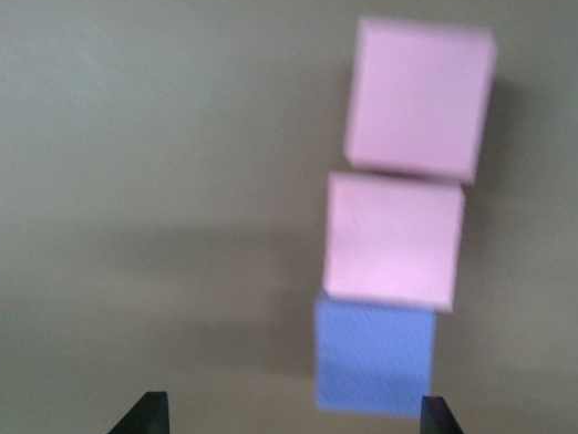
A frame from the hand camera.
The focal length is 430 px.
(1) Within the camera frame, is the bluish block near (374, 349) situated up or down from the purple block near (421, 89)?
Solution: down
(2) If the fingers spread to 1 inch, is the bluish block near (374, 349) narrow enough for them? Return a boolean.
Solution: False
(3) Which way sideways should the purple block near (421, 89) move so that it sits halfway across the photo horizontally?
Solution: left
